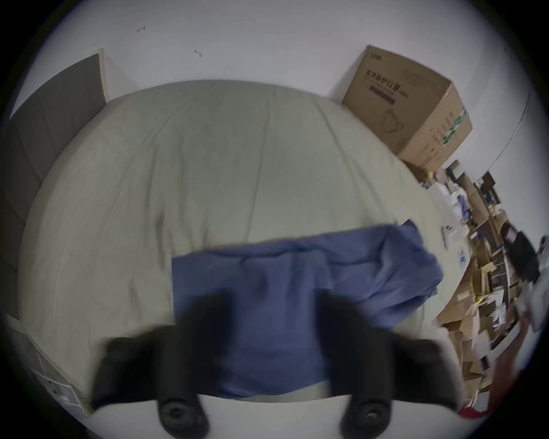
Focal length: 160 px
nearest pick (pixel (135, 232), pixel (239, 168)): pixel (135, 232)
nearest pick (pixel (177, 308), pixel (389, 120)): pixel (177, 308)
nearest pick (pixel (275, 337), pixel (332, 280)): pixel (275, 337)
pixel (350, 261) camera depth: 8.5 inches
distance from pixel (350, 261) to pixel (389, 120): 31.2 inches
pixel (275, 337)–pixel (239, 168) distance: 10.2 inches
